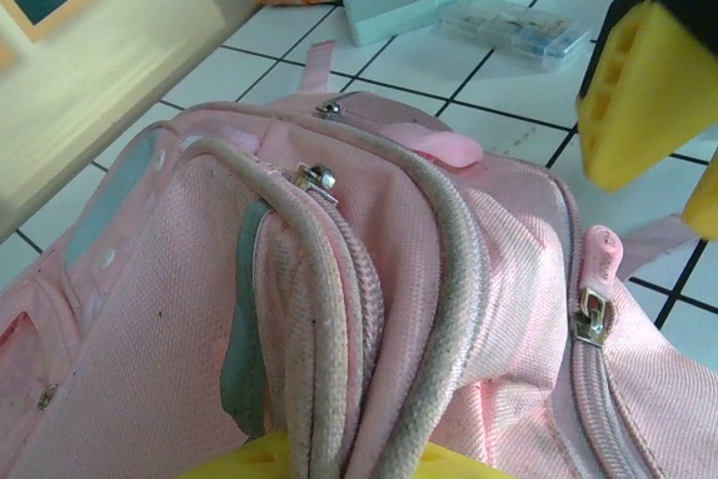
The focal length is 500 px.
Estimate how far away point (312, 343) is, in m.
0.07
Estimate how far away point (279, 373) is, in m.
0.09
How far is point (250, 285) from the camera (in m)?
0.10
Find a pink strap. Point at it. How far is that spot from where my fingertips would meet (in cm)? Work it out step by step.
Where the fingertips would meet: at (322, 460), depth ≈ 9.4 cm
Pink strap: at (663, 234), depth ≈ 28.7 cm
Ahead = object depth - fingertip depth = 28.7 - 9.4 = 19.3 cm
Right of the fingertips ≈ 20.2 cm
Down from the fingertips ≈ -6.1 cm
Straight-line distance = √(ahead² + right² + down²) = √(19.3² + 20.2² + (-6.1)²) = 28.6 cm
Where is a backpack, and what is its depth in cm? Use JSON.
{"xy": [313, 265], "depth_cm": 7.8}
